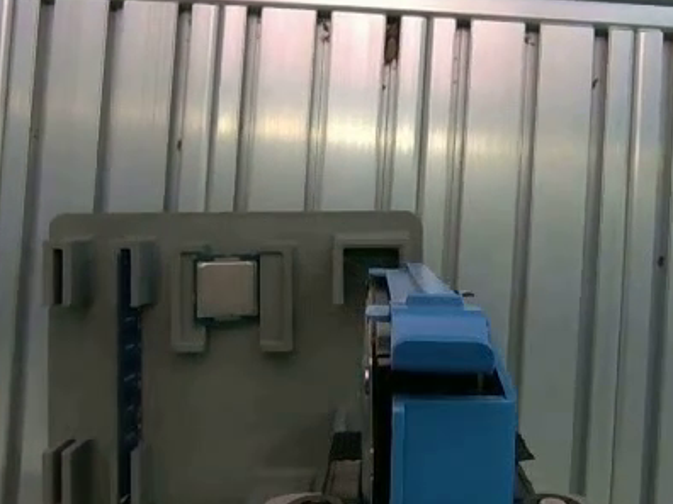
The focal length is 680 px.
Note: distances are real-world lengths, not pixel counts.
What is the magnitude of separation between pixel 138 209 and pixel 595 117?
268 millimetres

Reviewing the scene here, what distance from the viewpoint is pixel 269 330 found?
1.219 ft

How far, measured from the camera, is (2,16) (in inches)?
15.32

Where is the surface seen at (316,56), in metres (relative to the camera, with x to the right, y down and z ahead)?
(-0.011, -0.113, 0.384)

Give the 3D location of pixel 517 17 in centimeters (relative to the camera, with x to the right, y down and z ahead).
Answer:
(10.4, -13.4, 37.2)

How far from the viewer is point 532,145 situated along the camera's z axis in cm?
37.7

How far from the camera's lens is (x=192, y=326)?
1.229 feet

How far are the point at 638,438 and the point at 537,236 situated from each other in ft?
0.42

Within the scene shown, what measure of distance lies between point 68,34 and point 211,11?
8.4 cm

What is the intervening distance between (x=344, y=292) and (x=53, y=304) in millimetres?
151

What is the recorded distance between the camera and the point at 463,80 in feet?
1.25

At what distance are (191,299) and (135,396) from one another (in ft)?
0.20

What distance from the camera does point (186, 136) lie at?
0.39 metres

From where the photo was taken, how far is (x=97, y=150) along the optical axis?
1.279ft

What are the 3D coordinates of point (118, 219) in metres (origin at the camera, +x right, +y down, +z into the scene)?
(-0.120, -0.018, 0.380)

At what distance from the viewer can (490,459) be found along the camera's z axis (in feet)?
0.38

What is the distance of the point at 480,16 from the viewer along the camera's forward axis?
374mm
